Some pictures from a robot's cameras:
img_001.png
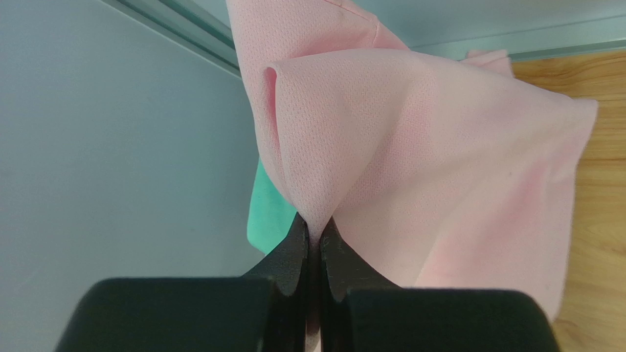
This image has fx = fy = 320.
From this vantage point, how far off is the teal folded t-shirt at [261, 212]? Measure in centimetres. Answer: around 33.3 cm
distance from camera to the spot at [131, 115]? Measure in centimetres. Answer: around 27.6 cm
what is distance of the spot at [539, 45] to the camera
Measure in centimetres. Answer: around 29.1 cm
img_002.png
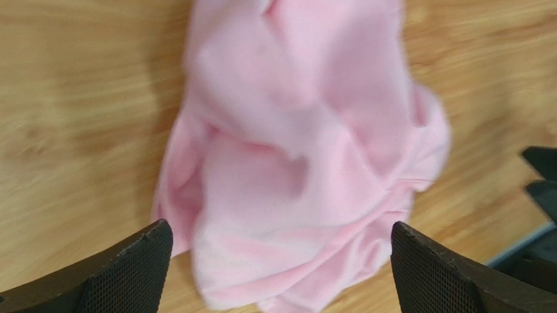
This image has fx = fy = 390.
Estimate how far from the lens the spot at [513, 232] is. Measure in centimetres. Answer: around 48.1 cm
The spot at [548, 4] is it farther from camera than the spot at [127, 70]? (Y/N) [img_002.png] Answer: Y
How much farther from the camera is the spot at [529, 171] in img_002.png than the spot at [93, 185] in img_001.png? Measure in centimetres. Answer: 22.9 cm
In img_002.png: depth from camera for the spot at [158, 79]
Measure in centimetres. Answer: around 27.1 cm
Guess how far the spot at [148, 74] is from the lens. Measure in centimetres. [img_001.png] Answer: around 28.9 cm
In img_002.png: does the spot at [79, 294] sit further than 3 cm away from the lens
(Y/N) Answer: Y
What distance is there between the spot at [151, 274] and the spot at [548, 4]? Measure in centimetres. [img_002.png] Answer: around 52.8 cm
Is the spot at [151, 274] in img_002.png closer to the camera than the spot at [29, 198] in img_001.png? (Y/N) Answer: Y
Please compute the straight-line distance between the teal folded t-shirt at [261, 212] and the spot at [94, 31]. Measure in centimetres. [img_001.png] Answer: around 21.0 cm
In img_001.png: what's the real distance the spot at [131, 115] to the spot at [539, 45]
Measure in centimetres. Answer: around 37.6 cm
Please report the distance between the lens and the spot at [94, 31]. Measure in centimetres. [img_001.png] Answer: around 24.7 cm
